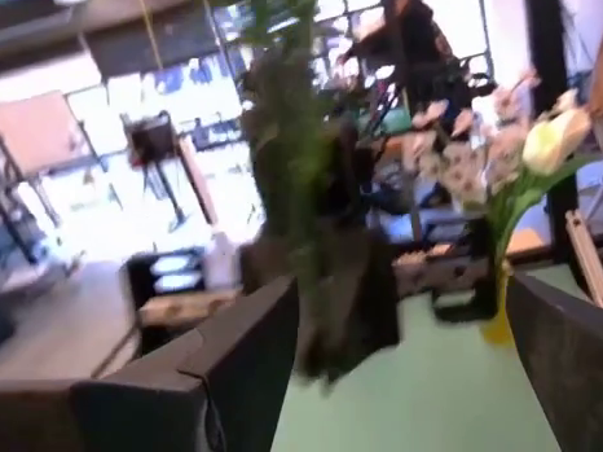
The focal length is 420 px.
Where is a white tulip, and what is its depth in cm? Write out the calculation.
Location: (557, 135)
Opposite edges: (528, 167), (579, 109)
Size in pixels = √((579 - 528)² + (167 - 109)²) = 77 px
True size ≈ 6.6 cm
Distance = focal length · true size / size in pixels = 420 · 6.6 / 77 = 36.0 cm
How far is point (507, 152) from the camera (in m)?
0.401
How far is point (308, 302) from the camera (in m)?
0.171
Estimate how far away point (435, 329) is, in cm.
61.1
